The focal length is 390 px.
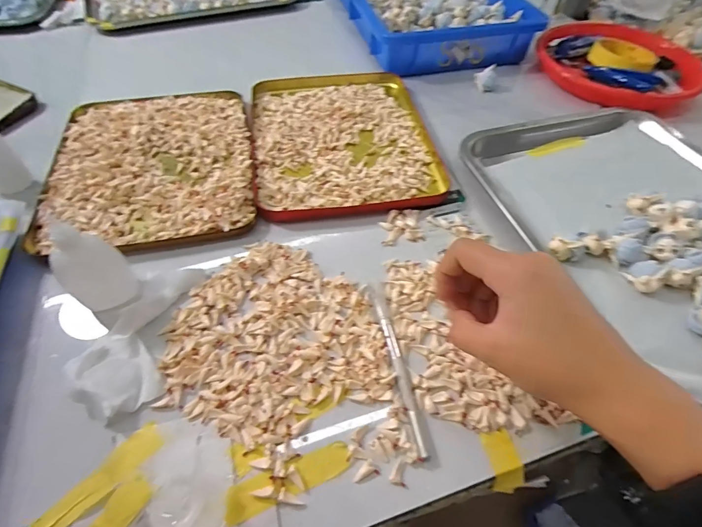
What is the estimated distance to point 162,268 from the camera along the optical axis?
0.323m

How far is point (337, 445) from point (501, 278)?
15.3 cm

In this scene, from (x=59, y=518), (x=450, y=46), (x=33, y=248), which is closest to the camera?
(x=59, y=518)

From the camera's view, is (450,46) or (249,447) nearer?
(249,447)

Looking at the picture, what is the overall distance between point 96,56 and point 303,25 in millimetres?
365

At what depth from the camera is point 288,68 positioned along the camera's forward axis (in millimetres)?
763

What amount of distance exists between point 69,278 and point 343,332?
0.211 meters

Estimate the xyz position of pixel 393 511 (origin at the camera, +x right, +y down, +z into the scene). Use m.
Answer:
(0.026, 0.154, 0.240)

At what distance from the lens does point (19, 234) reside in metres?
0.348

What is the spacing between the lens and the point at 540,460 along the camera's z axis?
263 millimetres

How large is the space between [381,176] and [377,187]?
0.016 meters

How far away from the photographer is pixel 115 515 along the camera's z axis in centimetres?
23.1

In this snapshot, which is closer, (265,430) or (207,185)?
(265,430)

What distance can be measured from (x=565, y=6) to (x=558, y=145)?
39.1cm

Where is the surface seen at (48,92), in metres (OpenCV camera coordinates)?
(-0.407, -0.230, 0.521)

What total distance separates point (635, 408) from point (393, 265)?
20.6 cm

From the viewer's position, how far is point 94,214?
36.0 centimetres

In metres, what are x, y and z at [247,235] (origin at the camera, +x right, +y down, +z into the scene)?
(-0.097, -0.026, 0.362)

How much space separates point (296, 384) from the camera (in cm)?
28.1

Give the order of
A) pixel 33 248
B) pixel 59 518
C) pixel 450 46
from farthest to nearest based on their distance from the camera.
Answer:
pixel 450 46, pixel 33 248, pixel 59 518

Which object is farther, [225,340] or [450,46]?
[450,46]

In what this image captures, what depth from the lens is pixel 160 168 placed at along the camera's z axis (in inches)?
16.35

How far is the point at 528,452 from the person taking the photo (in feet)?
0.858
